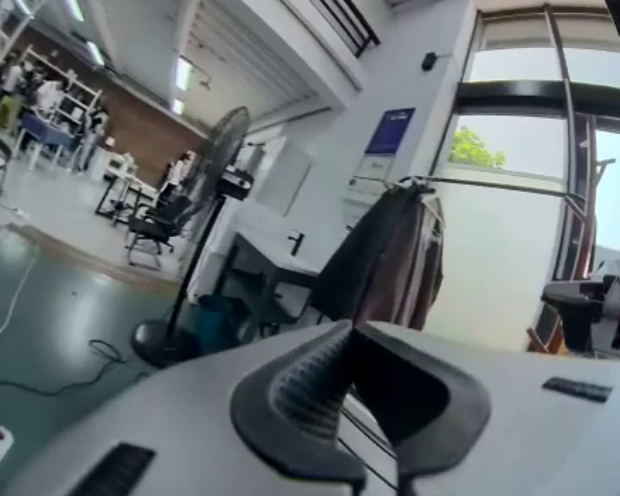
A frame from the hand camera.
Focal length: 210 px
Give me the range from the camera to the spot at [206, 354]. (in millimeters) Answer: Depth: 1257 mm.
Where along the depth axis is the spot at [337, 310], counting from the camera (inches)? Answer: 31.5 in, roughly.
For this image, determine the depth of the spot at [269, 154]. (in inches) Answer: It's roughly 76.8 in from the lens.
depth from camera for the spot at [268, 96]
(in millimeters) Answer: Looks like 2814 mm.
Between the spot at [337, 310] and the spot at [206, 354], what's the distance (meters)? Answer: Around 0.977 m.
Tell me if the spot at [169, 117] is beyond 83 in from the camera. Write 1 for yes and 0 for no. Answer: 1
